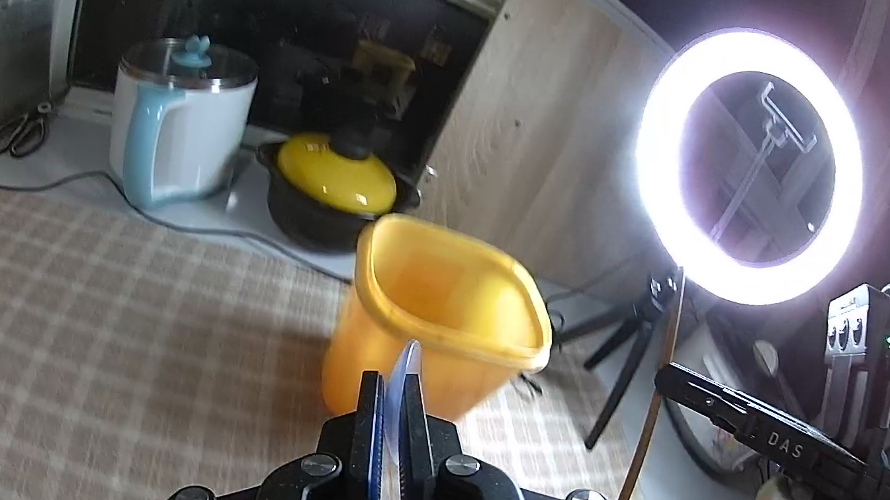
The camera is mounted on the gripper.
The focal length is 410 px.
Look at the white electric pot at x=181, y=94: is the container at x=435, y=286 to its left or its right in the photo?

Right.

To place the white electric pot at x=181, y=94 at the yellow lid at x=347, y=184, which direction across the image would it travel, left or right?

Right.

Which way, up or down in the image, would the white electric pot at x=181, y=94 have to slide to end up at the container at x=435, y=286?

Down.

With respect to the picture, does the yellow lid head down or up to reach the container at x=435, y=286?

Down.

